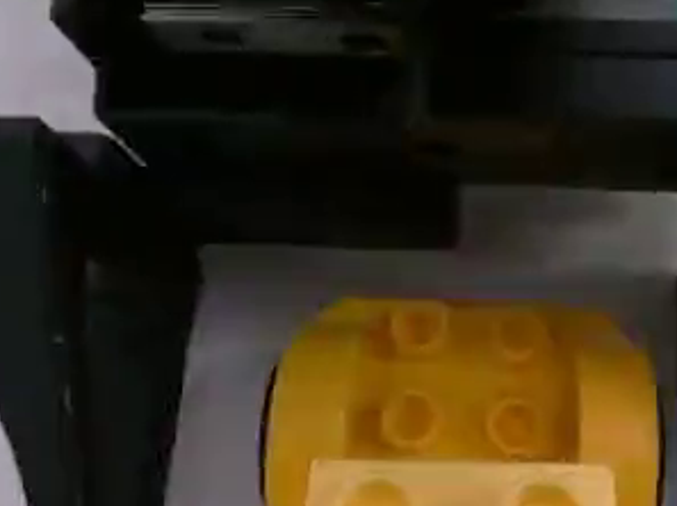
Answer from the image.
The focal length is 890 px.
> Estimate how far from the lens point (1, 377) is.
4.8 in, roughly.
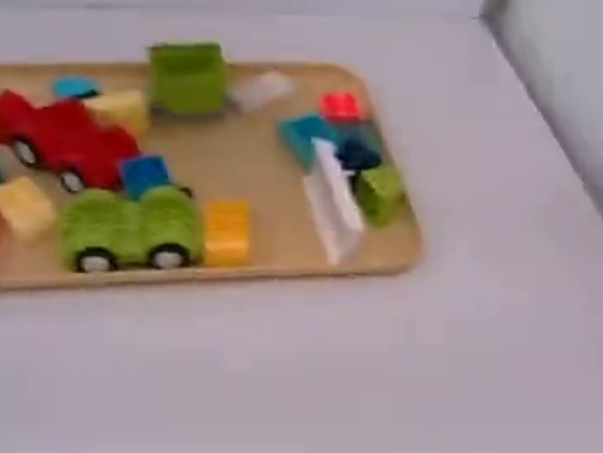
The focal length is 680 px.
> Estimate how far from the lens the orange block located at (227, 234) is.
18.7 in, roughly.
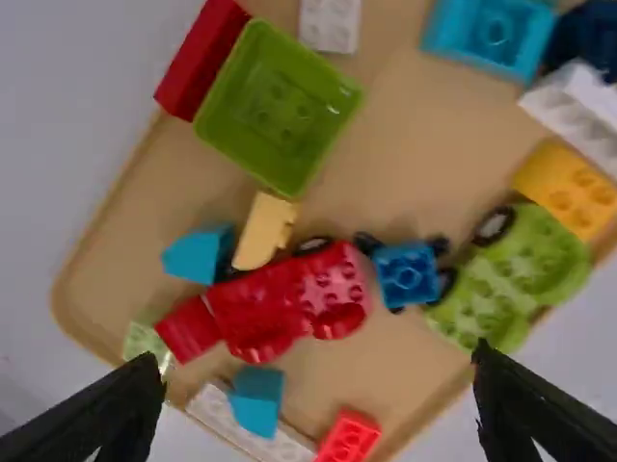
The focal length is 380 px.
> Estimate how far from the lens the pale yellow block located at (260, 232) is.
8.5 in, roughly.
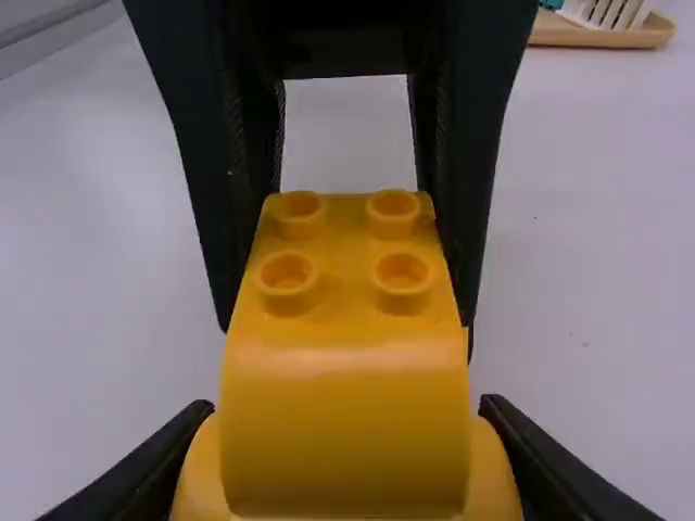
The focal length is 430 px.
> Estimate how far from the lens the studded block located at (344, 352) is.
2.3 in, roughly.
